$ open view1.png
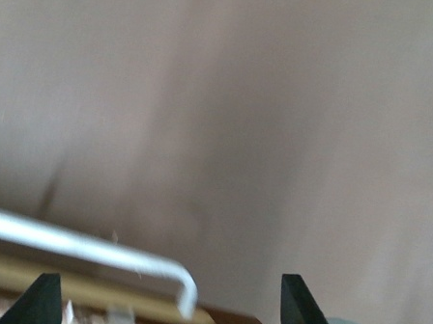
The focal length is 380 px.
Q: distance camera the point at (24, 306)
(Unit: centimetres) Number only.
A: 12.3
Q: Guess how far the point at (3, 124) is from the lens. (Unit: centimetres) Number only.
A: 35.9
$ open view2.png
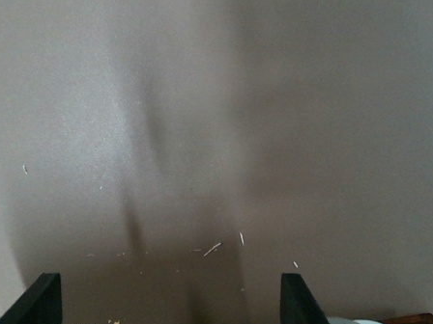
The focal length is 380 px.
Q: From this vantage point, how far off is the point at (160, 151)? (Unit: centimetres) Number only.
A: 26.6
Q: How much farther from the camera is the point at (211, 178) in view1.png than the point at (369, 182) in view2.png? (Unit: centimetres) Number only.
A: 15.0
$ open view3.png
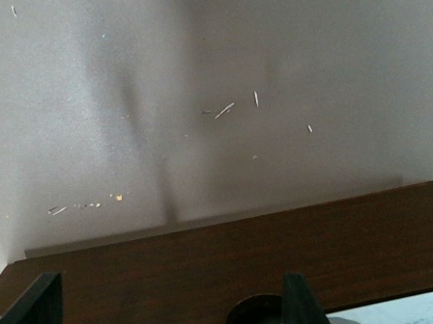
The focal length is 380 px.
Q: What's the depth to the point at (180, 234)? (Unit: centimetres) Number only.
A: 27.8
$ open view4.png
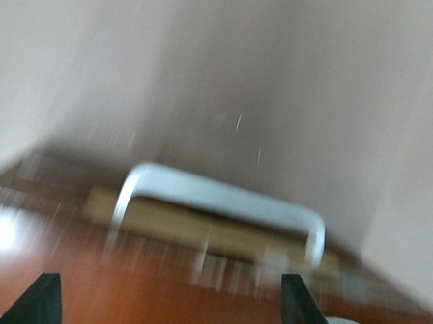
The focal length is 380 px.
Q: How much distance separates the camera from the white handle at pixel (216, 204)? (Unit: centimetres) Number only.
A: 29.1
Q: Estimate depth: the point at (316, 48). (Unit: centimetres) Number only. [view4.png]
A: 44.6
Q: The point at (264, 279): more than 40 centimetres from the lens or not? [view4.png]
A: No
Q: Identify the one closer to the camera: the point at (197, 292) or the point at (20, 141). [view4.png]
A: point at (197, 292)
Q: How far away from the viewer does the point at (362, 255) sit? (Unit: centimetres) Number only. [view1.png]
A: 50.5
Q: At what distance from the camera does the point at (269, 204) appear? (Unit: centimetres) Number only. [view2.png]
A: 28.2
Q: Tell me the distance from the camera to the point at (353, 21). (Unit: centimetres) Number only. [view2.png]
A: 25.1
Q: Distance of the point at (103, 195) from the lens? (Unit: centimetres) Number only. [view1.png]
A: 39.7
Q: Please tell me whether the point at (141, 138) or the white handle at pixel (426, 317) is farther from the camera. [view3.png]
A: point at (141, 138)
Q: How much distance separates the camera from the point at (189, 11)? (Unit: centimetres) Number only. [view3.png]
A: 23.9
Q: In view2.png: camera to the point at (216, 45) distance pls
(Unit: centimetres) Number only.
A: 24.9
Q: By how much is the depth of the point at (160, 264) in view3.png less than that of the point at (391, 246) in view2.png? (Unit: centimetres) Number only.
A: 5.2
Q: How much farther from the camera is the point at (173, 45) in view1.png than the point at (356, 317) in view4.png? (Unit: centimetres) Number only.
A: 14.0
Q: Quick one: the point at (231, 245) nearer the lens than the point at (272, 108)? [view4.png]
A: Yes
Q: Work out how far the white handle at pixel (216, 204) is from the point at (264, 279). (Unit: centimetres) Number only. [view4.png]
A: 7.1
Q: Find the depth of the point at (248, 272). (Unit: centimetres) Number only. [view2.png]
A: 29.6
